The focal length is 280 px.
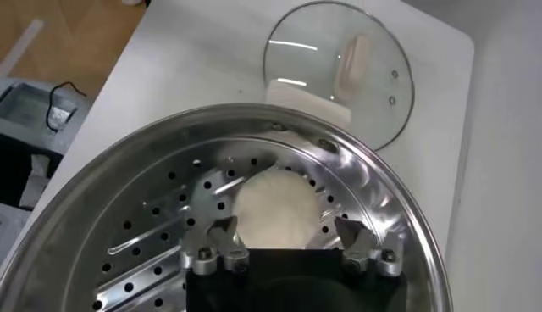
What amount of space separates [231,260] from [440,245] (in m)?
0.451

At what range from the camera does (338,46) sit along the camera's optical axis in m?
0.510

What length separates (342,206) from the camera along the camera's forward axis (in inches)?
10.82

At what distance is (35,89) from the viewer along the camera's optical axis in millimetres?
866

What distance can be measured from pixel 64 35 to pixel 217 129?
130.8 centimetres

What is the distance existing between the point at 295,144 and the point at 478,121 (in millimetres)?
456

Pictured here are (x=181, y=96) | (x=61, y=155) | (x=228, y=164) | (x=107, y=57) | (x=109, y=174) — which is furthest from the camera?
(x=107, y=57)

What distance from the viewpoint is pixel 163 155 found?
0.243 meters

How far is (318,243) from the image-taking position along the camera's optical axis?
0.278m

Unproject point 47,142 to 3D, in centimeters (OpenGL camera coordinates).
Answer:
(-68.1, 4.6, -82.7)

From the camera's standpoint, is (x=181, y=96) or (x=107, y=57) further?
(x=107, y=57)

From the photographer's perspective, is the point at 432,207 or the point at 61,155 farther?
the point at 61,155

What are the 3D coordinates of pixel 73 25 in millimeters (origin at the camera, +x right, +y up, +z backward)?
(-840, 548, -1149)

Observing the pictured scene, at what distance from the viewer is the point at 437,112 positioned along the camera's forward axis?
1.722 ft

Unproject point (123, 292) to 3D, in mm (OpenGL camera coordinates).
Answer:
(-123, -110, -224)

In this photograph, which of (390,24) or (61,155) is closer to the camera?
(390,24)

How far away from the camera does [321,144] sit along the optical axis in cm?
24.1

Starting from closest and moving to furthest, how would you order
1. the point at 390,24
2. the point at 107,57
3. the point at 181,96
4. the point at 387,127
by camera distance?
the point at 181,96, the point at 387,127, the point at 390,24, the point at 107,57

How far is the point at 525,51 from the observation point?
481 millimetres

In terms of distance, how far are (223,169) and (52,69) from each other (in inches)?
48.50

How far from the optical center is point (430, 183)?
1.595ft

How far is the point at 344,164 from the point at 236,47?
12.54 inches

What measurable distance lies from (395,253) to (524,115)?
1.474 ft
